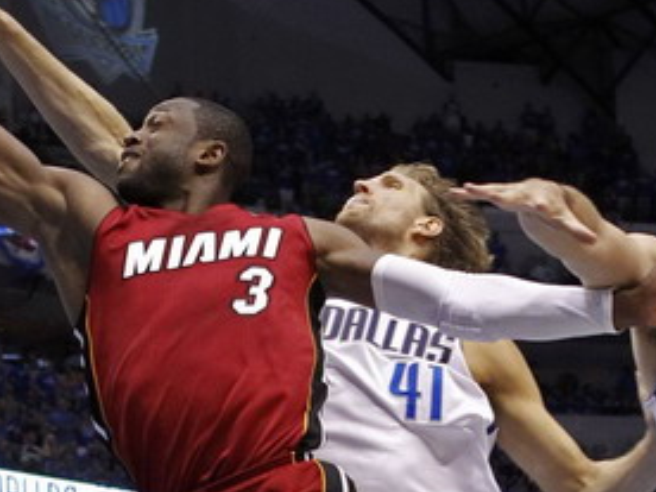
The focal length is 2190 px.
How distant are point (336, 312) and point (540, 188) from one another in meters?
1.27

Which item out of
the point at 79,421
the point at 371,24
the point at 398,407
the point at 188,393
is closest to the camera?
the point at 188,393

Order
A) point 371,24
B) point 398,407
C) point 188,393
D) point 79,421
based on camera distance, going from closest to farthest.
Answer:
point 188,393
point 398,407
point 79,421
point 371,24

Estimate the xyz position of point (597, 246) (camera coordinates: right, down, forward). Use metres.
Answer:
(0.52, 0.00, 4.25)

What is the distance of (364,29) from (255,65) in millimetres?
1932

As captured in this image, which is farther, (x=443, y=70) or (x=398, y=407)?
(x=443, y=70)

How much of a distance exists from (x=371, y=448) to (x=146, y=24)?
28.6m

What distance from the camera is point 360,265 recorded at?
434 cm

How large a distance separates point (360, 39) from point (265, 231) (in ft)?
104

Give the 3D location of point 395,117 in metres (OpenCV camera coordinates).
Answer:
(1.12, -2.13, 36.41)

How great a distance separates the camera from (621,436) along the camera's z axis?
34257 millimetres

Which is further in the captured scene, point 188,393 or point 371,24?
point 371,24

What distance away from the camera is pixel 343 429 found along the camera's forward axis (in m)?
5.30

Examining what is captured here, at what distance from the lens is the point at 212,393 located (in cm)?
419

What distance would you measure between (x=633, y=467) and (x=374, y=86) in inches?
1221

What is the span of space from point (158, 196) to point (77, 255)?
22 cm

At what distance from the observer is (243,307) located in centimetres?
428

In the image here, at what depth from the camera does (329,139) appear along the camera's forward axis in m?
34.5

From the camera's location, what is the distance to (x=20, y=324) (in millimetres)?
32809

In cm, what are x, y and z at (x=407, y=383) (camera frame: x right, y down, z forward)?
(19, 34, 536)

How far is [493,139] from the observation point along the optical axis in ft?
117

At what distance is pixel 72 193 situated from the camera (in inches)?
178
